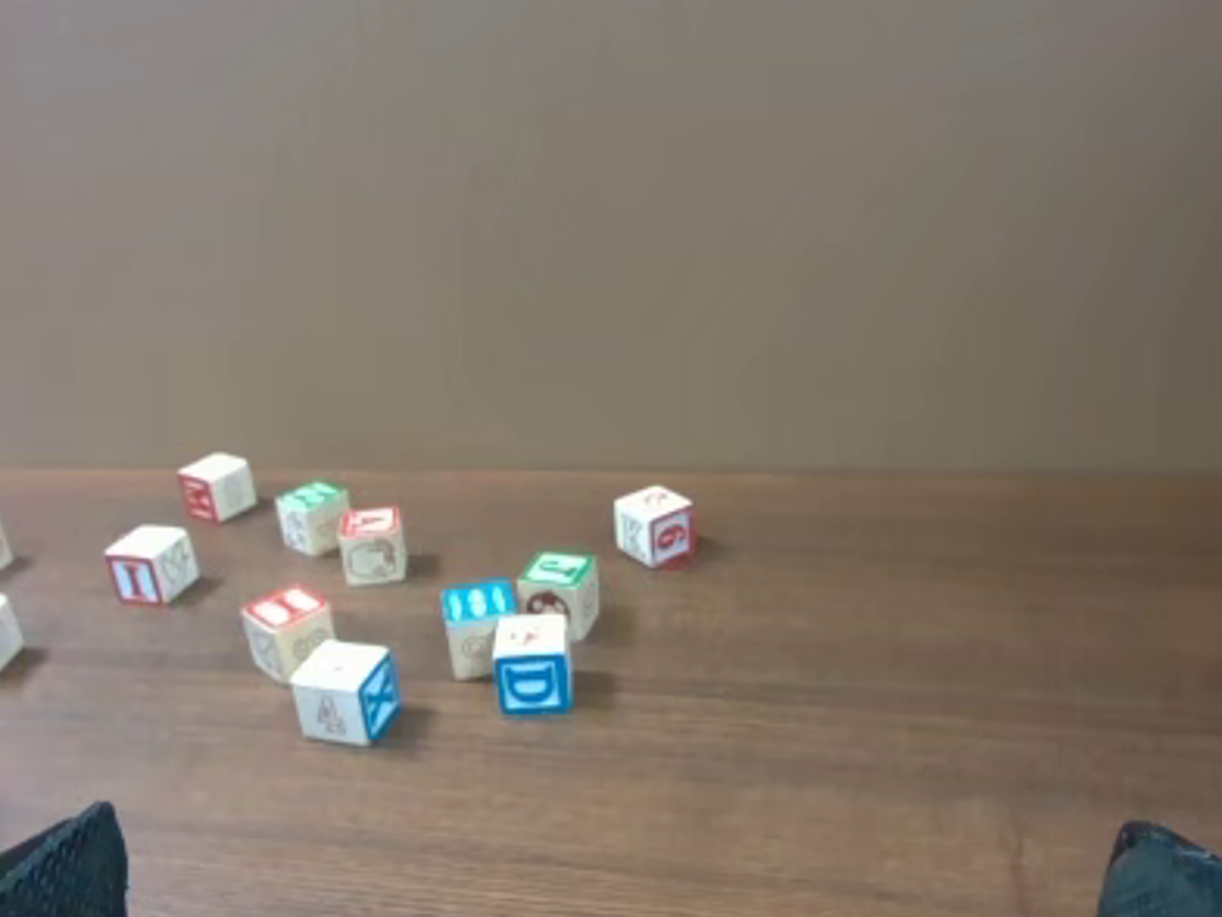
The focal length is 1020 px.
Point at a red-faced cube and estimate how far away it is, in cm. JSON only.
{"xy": [656, 513], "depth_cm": 51.2}
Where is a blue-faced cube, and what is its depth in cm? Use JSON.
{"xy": [344, 684], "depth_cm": 39.6}
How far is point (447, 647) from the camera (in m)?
0.47
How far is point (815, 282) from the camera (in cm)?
57.9
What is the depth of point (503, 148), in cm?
57.2
